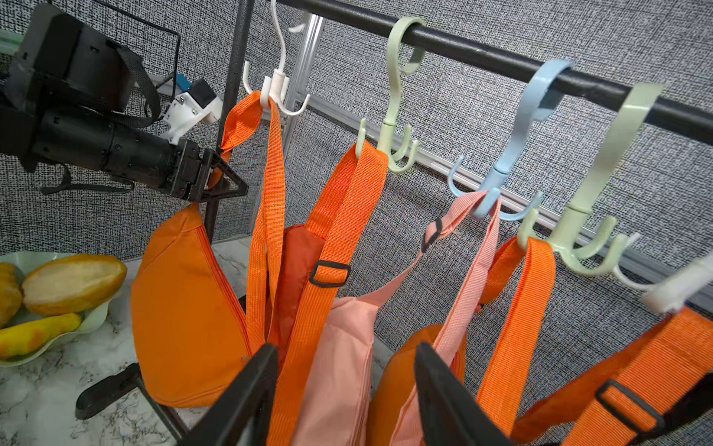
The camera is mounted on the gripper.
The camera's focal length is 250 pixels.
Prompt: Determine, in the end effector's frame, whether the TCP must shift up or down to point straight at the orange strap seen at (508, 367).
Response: Down

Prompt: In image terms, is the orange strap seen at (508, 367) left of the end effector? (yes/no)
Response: No

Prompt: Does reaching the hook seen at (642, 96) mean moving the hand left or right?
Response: Right

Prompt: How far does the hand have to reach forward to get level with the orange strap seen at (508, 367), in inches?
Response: Approximately 2.6 inches

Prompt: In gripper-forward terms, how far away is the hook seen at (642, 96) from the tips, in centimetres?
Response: Approximately 11.0 centimetres

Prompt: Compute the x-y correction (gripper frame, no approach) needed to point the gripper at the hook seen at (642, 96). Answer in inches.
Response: Right: 7.2 inches and up: 3.2 inches

